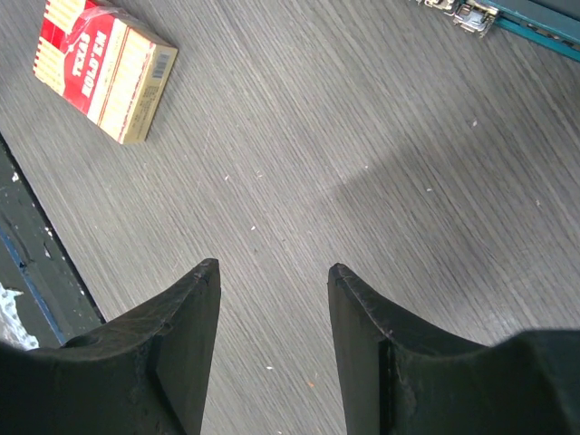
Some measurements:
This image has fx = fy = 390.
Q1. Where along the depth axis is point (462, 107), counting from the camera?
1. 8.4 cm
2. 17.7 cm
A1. 2

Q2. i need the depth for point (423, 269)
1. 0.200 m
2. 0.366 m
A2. 1

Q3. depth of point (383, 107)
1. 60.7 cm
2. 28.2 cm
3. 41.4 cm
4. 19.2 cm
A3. 4

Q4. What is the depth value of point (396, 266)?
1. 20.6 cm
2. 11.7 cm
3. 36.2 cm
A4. 1

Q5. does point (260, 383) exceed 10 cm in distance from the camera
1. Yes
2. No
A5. 1

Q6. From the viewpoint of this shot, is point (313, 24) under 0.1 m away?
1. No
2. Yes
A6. 1

